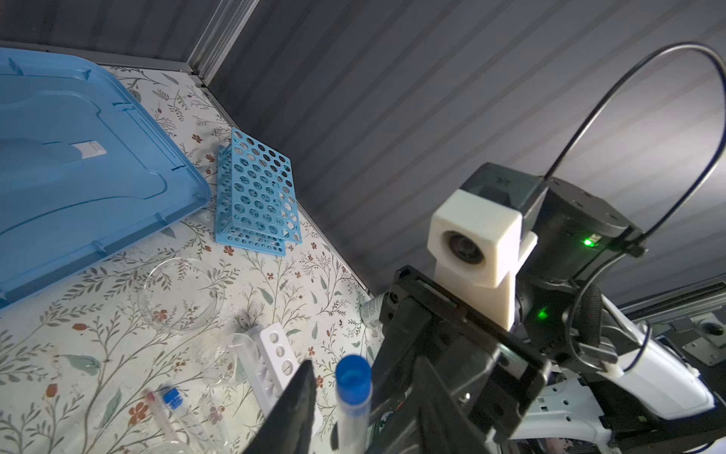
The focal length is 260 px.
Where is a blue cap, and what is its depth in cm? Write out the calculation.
Pixel: (351, 369)
Edge pixels: (336, 379), (371, 379)
Size in the image = 371 - 336 = 35 px
True size ≈ 1.2 cm
Distance = focal length × true size / size in the image = 260 × 1.2 / 35 = 8.9 cm
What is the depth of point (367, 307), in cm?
58.0
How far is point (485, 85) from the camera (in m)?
0.481
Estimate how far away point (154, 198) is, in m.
0.351
